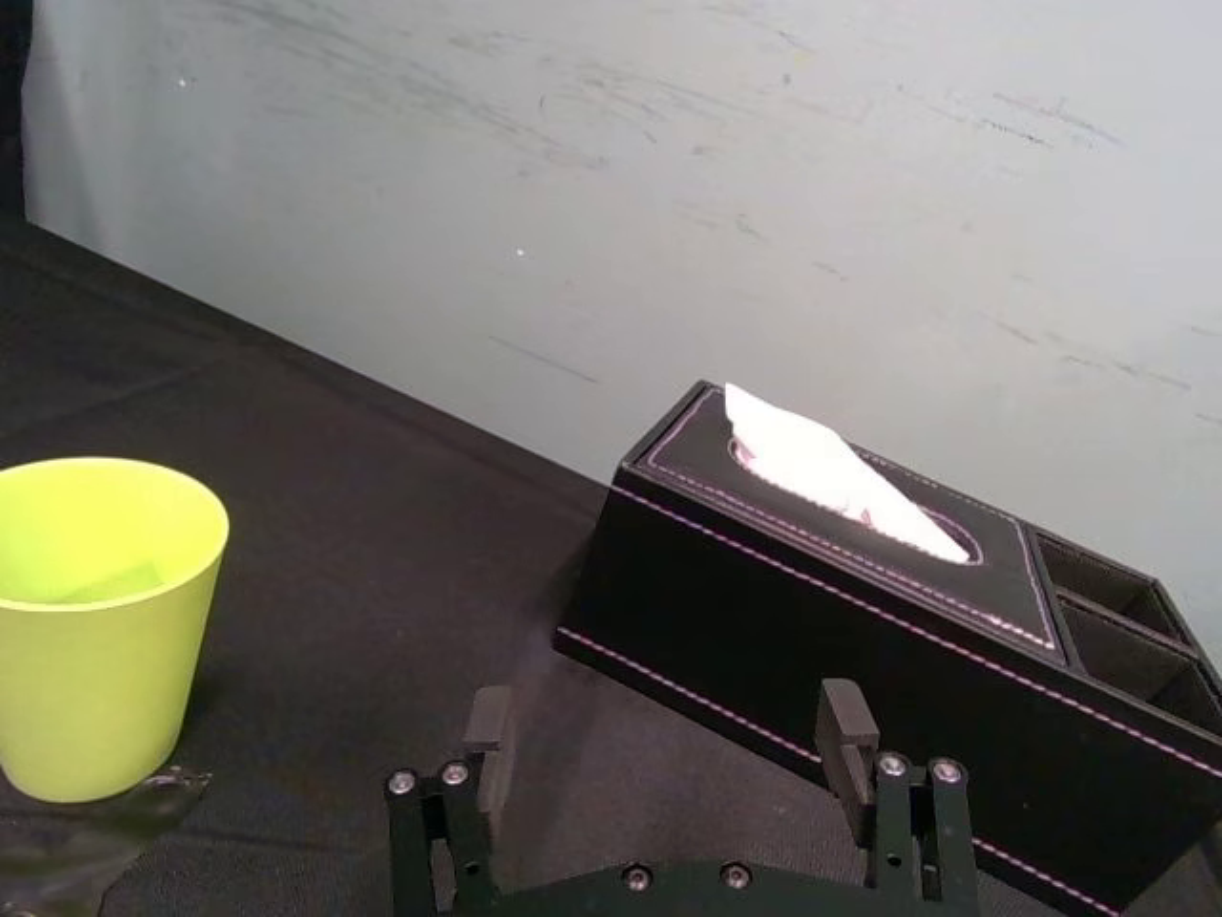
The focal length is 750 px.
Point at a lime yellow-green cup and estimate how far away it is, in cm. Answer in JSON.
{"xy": [94, 619], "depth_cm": 16.9}
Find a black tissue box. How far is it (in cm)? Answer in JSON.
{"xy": [898, 612], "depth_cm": 26.2}
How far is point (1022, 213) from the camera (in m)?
0.555
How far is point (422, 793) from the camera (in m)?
0.149
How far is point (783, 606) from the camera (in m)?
0.277
